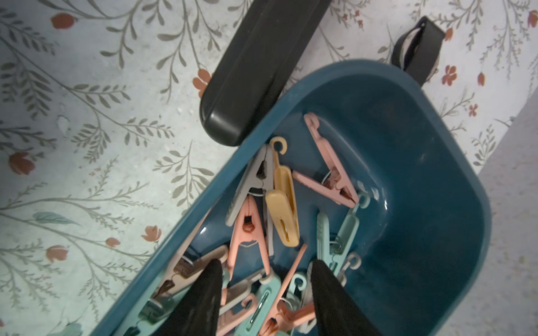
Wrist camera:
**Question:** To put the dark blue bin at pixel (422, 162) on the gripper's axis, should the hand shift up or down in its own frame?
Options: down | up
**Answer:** up

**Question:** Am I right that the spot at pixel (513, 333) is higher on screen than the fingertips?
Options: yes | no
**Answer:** no

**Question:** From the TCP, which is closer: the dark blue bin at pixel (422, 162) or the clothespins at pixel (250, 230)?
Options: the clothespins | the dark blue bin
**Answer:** the clothespins

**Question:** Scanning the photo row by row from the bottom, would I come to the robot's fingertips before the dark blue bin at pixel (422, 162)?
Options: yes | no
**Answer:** yes

